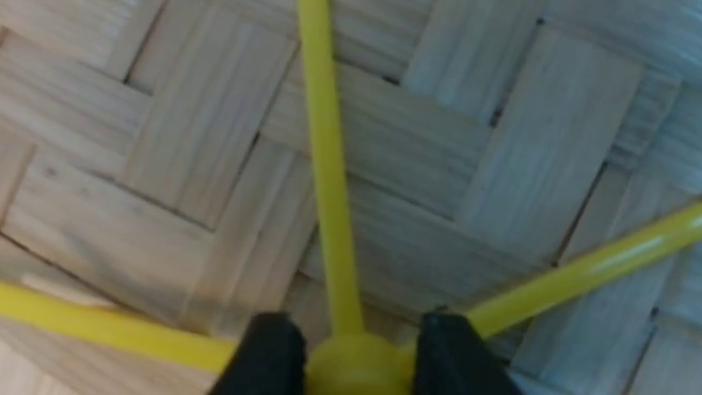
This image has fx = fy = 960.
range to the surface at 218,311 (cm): 13.0
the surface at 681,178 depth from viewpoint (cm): 12.7
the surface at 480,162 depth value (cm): 13.0
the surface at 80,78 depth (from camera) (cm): 13.9
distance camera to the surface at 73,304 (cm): 13.9
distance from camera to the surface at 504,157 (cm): 12.9
